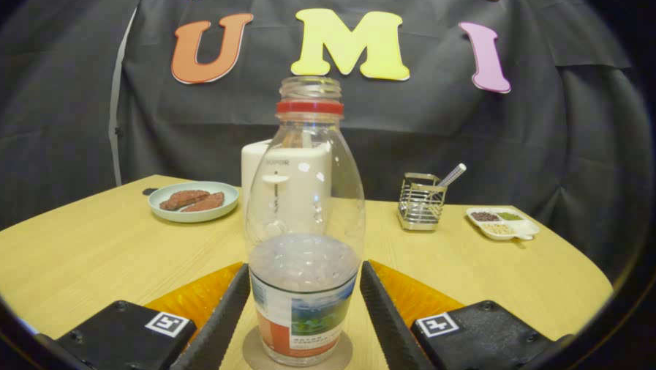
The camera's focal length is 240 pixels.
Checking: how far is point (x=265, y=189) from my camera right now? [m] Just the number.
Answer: 0.111
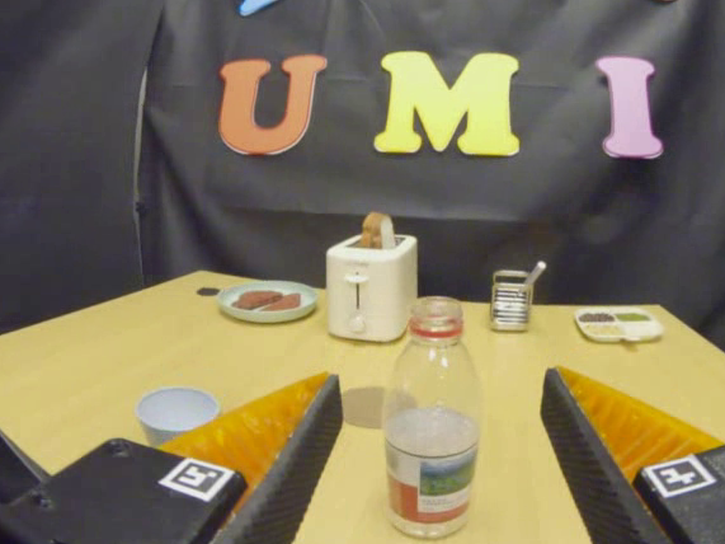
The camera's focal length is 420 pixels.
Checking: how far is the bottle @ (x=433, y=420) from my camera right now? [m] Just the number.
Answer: 0.229
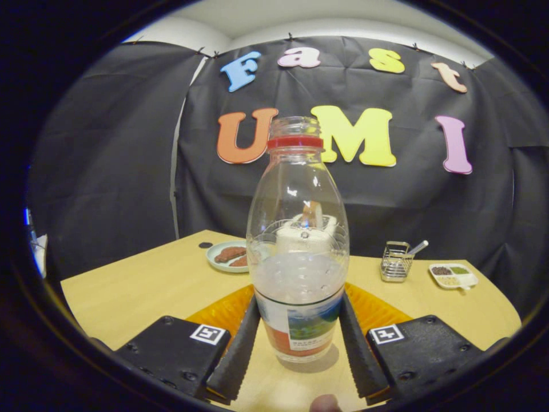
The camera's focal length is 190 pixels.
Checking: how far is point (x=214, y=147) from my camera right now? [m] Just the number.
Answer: 0.915
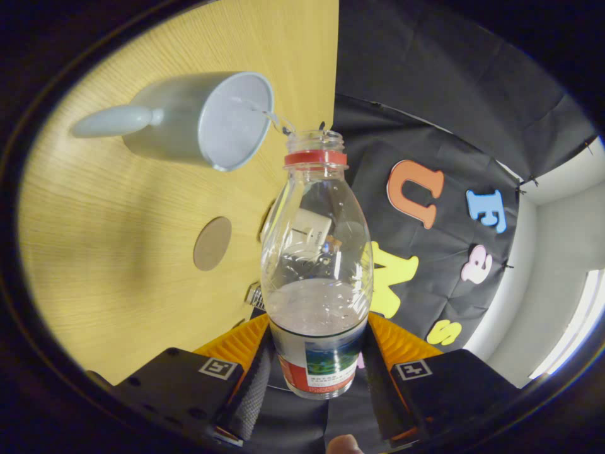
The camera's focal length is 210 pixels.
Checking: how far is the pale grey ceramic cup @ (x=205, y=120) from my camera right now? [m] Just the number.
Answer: 0.104
